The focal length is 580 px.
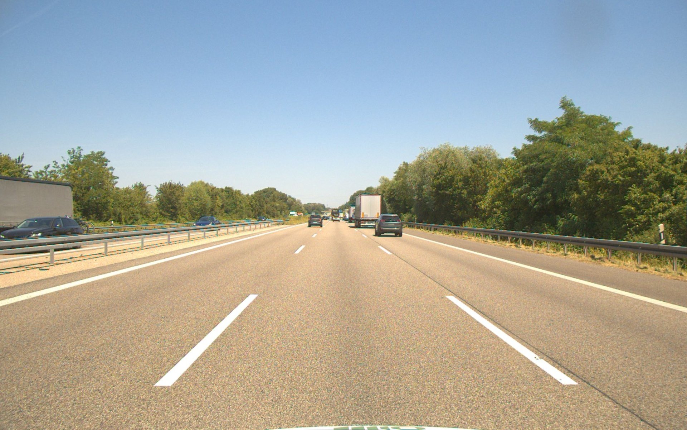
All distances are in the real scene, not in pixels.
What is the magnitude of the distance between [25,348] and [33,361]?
2.11ft

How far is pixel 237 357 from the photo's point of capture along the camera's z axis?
6174mm

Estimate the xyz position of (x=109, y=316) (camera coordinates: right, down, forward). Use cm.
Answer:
(-352, 146, 847)

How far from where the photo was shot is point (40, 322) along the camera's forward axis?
8015mm

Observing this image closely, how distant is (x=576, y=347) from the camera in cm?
687

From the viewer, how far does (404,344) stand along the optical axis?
6979 mm

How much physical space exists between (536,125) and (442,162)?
32742 millimetres

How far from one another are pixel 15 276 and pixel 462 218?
5081 centimetres

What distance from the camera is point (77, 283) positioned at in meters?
12.1

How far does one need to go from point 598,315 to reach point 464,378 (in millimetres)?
4582

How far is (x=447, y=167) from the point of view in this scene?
66.9 m

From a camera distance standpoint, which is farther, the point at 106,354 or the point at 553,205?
the point at 553,205

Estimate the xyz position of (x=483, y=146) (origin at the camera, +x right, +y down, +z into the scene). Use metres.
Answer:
(16.41, -7.59, 70.36)

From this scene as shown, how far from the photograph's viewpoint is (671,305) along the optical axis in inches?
403

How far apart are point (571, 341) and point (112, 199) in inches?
3005

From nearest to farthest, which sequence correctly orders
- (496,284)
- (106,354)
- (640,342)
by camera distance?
(106,354) < (640,342) < (496,284)

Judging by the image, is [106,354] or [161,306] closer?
[106,354]

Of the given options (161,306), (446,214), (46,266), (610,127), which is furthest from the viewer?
(446,214)

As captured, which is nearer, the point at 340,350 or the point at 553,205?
the point at 340,350

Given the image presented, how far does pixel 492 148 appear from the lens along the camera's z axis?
71331mm

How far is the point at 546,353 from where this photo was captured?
21.3 ft

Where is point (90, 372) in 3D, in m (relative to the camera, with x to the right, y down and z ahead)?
(-2.45, 1.45, 5.46)

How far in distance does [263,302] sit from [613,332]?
5.47 metres
